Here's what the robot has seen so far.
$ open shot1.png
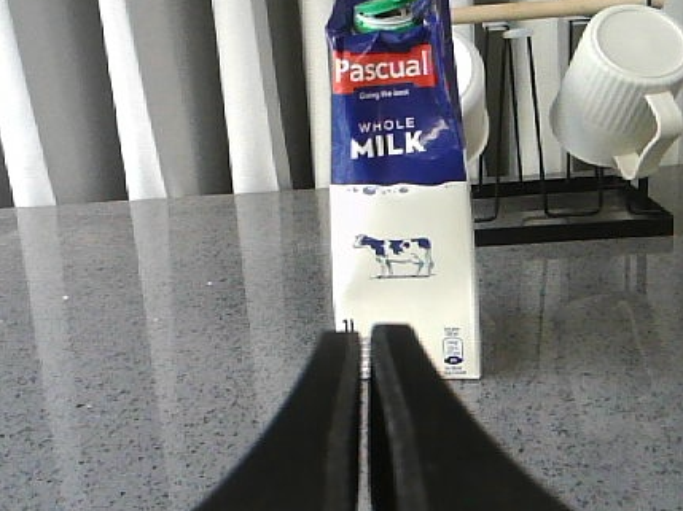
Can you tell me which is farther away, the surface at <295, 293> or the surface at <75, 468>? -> I'd go with the surface at <295, 293>.
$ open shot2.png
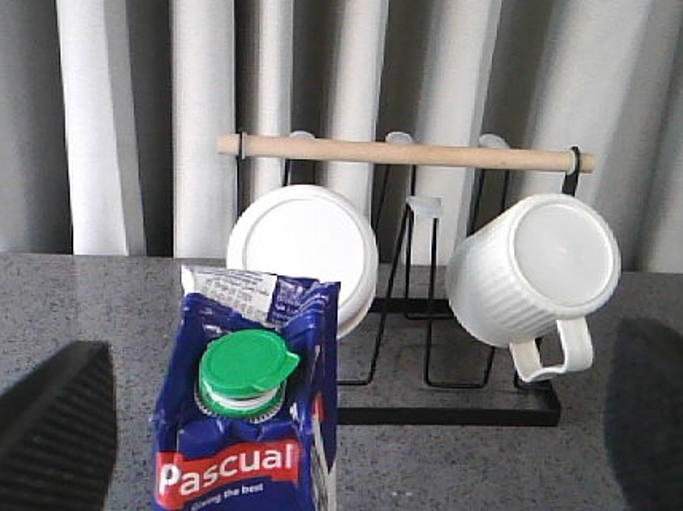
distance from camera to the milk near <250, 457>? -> Maybe 27.6 cm.
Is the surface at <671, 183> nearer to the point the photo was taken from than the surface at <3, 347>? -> no
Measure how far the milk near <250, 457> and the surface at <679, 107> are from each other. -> Approximately 56.7 cm.
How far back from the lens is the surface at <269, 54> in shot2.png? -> Around 59.4 cm.
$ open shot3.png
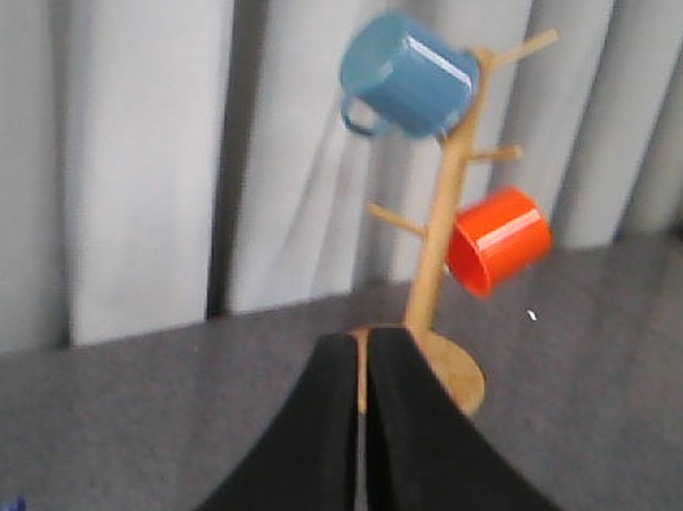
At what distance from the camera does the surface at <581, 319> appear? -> Depth: 75.7 cm.
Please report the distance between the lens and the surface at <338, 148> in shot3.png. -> I'd estimate 66.5 cm.
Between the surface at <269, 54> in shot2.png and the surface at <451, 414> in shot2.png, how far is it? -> Close to 29.8 cm.
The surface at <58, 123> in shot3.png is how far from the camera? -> That's 58.5 cm.
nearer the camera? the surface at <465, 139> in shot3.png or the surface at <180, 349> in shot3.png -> The surface at <465, 139> in shot3.png, I think.
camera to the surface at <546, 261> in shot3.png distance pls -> About 86.4 cm from the camera.
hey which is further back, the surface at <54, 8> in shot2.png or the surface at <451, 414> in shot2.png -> That's the surface at <54, 8> in shot2.png.
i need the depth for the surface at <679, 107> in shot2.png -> It's 68.6 cm away.
